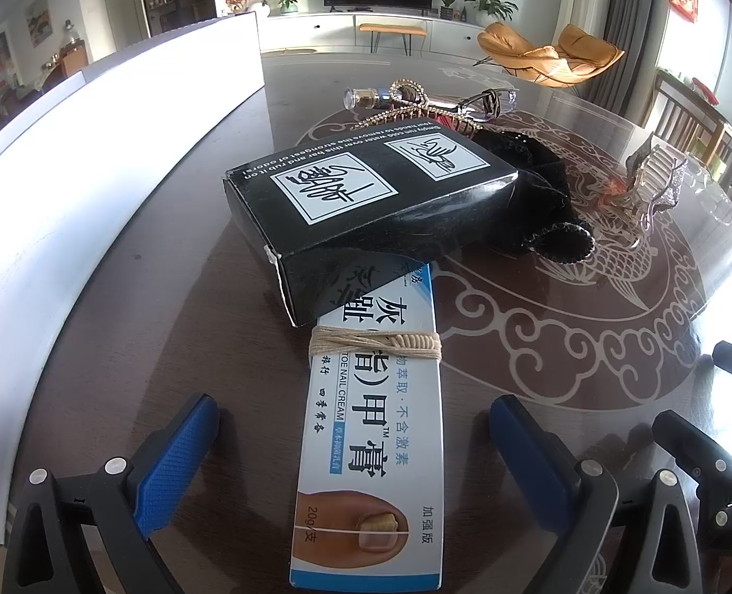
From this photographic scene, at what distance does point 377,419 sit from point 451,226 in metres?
0.08

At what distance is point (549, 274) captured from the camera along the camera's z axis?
0.15 metres

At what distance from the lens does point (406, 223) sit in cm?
11.2

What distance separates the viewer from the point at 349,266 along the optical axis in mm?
111

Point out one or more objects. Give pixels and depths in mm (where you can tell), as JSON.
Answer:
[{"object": "beige cord", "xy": [375, 342]}, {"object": "white board", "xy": [43, 192]}, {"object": "black box", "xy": [375, 218], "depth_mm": 104}, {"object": "table", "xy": [175, 318], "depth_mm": 123}]

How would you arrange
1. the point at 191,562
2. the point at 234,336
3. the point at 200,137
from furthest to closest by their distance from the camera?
1. the point at 200,137
2. the point at 234,336
3. the point at 191,562

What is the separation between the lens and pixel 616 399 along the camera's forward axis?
11.4cm

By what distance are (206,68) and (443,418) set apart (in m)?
0.28

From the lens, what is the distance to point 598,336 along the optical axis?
0.433 ft

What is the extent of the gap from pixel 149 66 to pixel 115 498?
21.9cm

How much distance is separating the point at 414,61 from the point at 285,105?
25.4 cm

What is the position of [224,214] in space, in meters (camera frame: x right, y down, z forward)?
(-0.076, -0.045, 0.162)

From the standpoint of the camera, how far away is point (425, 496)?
8.4cm

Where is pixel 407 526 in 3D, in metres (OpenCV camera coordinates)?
(0.013, 0.067, 0.078)

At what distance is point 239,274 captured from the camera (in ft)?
0.45

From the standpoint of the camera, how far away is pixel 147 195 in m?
0.17

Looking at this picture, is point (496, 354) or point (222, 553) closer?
point (222, 553)

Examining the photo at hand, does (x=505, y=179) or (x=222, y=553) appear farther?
(x=505, y=179)
